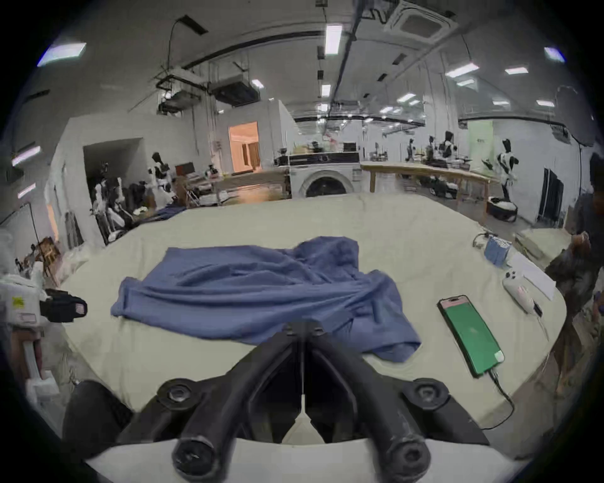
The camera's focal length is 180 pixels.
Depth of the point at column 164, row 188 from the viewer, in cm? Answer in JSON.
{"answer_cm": 293.8}
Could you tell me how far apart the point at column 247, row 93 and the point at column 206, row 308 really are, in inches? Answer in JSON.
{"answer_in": 242.1}
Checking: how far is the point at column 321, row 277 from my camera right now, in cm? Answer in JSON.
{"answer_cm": 33.5}
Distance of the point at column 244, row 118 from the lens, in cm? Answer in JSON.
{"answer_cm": 508.3}
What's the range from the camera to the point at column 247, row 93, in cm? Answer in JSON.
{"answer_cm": 404.8}
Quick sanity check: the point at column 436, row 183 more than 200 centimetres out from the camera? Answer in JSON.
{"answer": true}
